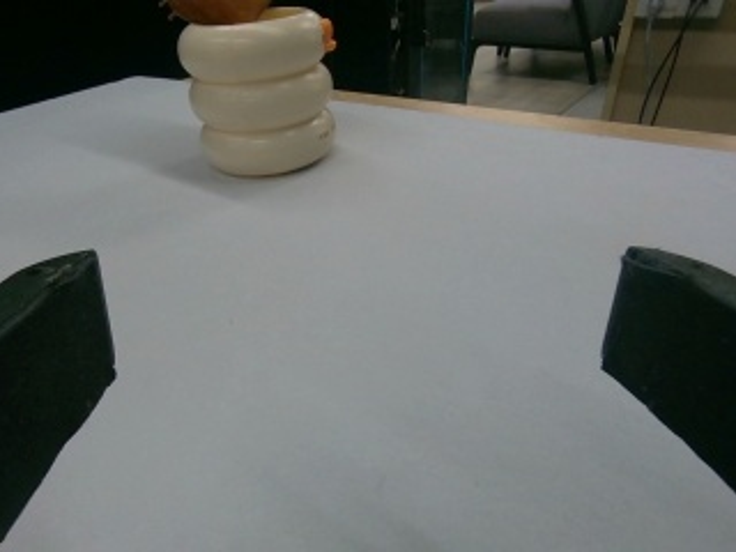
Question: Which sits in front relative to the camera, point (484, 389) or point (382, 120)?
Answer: Point (484, 389) is closer.

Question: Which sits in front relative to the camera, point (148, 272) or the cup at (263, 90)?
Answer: Point (148, 272) is closer.

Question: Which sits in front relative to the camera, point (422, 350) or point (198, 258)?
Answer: Point (422, 350) is closer.

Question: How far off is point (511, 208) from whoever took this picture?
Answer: Point (511, 208) sits about 29.9 cm away.

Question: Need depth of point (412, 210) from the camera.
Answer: Roughly 30.4 cm.

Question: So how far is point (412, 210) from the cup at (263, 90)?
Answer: Looks like 12.6 cm.

